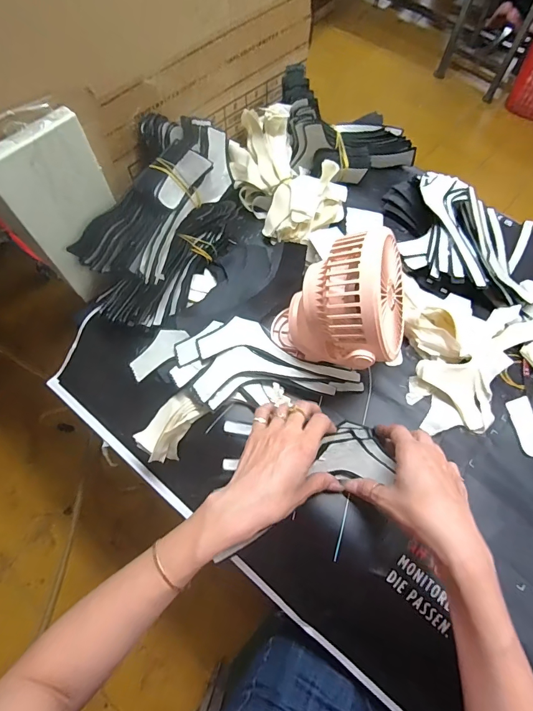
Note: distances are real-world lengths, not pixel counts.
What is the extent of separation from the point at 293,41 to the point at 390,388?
479 mm

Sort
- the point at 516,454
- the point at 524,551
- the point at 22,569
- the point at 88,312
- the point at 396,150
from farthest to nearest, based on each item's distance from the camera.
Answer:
the point at 22,569 > the point at 396,150 > the point at 88,312 > the point at 516,454 > the point at 524,551

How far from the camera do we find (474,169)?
5.285 ft

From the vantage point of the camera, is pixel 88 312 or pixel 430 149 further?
pixel 430 149

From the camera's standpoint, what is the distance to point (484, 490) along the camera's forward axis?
1.367ft

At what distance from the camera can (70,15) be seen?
325mm

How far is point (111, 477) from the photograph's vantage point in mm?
1054

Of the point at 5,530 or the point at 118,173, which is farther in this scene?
the point at 5,530

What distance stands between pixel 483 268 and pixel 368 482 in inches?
12.04

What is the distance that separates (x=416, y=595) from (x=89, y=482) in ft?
3.039

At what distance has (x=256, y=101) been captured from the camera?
54.6 centimetres

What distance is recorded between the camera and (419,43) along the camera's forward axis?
6.050ft

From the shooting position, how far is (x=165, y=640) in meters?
0.951

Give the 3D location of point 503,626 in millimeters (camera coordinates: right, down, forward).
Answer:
(168, 192, 275)

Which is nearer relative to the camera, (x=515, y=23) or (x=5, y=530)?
(x=5, y=530)

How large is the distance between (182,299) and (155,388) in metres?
0.126

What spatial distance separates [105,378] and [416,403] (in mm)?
395

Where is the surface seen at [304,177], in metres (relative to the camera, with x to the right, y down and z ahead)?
(0.051, -0.238, 0.521)

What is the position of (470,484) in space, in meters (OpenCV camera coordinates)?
(0.221, 0.140, 0.421)

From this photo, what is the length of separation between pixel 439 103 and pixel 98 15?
2.040 meters

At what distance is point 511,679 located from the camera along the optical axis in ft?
0.873

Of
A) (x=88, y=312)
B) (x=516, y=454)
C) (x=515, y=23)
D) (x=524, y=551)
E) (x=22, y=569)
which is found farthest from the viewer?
(x=515, y=23)

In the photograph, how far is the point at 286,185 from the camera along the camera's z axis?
0.519 metres
